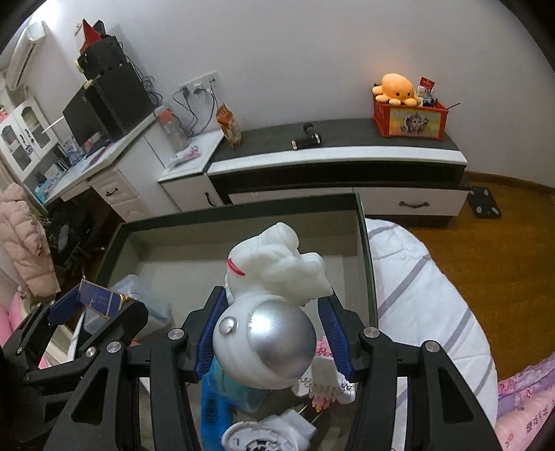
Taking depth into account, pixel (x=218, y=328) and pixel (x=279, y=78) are 111 cm apart.
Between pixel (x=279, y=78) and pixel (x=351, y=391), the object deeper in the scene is pixel (x=279, y=78).
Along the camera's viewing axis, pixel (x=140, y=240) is 25 cm out.
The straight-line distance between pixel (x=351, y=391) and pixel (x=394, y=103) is 93 cm.
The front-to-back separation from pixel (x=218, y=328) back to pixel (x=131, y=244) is 17 cm.
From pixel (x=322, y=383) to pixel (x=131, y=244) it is 27 cm.
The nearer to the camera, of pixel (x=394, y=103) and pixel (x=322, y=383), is pixel (x=322, y=383).
